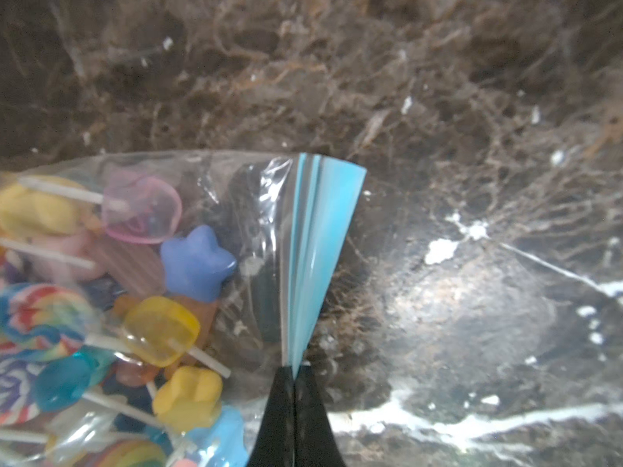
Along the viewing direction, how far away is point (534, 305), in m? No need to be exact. 0.09 metres
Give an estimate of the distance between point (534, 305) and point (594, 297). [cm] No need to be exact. 2 centimetres
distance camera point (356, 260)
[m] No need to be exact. 0.09 metres
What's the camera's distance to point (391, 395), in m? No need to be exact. 0.10 metres
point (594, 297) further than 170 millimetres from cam No
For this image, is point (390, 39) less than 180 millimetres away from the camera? Yes
